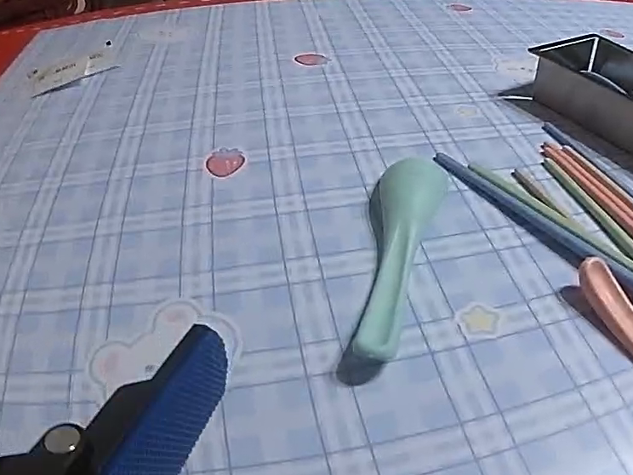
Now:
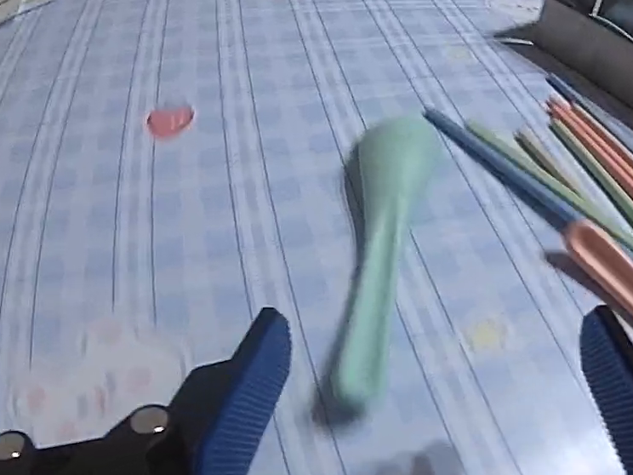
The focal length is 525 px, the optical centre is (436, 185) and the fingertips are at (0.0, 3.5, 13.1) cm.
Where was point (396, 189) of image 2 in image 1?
[410, 212]
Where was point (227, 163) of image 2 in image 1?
[273, 196]
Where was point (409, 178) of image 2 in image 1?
[419, 204]
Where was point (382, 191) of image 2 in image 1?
[398, 214]
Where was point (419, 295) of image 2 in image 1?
[426, 291]
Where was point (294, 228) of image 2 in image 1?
[328, 243]
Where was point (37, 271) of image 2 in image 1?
[114, 275]
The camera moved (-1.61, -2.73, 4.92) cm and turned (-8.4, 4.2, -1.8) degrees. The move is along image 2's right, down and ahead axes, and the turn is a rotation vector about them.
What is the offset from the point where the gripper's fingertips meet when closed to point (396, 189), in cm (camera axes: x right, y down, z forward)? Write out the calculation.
Same point in image 1: (410, 212)
Lens distortion: small
Corrected for the turn = (410, 212) rotated by (8.4, -4.2, 1.8) degrees = (371, 133)
Shift in y = 133 − 189 = -56 px
Pixels from centre = 133 − 185 = -52 px
Depth = (focal length × move down − pixels from centre × move ahead) ÷ shift = (525 × (-2.73) − (-52) × 4.92) ÷ (-56) = (-1433.25 − (-255.84)) ÷ (-56) = -1177.41 ÷ (-56) = 21.0 cm
Right of the camera = (x − centre x) × depth ÷ focal length = (396 − 436) × 21.0 ÷ 525 = -1.6 cm
Down from the camera = (y − centre y) × depth ÷ focal length = (189 − 185) × 21.0 ÷ 525 = 0.2 cm
From the fingertips = (right, down, depth) − fingertips = (-1.6, 0.2, 21.0) − (0.0, 3.5, 13.1) = (-1.6, -3.3, 7.9) cm
Between the fingers? no
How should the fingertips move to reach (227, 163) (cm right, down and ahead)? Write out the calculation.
Same point in image 1: (273, 196)
Lens distortion: small
Corrected for the turn = (273, 196) rotated by (8.4, -4.2, 1.8) degrees = (229, 112)
Shift in y = 112 − 163 = -51 px
Pixels from centre = 112 − 185 = -73 px
Depth = (focal length × move down − pixels from centre × move ahead) ÷ shift = (525 × (-2.73) − (-73) × 4.92) ÷ (-51) = (-1433.25 − (-359.16)) ÷ (-51) = -1074.09 ÷ (-51) = 21.1 cm
Right of the camera ≈ -8.8 cm
Down from the camera ≈ -0.9 cm
From the fingertips = (right, down, depth) − fingertips = (-8.8, -0.9, 21.1) − (0.0, 3.5, 13.1) = (-8.8, -4.4, 8.0) cm
Between the fingers? no
